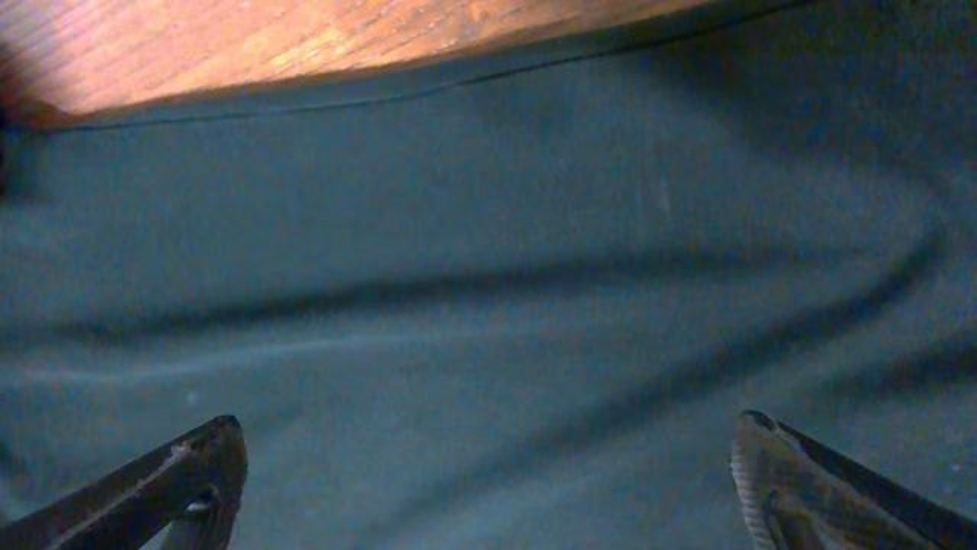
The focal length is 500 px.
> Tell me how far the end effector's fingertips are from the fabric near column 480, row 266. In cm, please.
10.4 cm
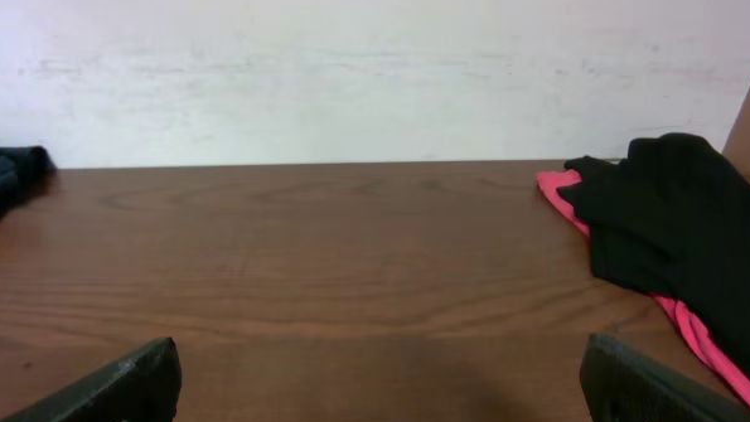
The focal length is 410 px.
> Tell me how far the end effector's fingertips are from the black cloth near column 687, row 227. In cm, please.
41.7 cm
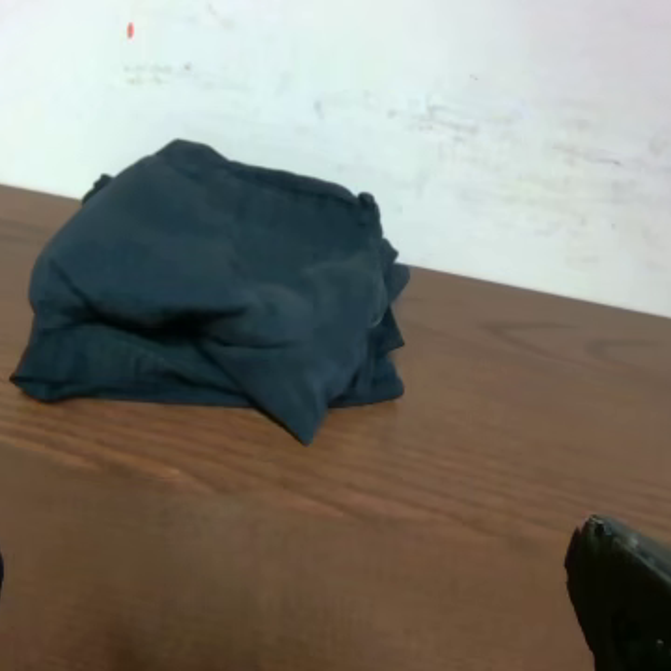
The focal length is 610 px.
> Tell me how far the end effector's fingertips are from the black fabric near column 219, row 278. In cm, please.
26.3 cm
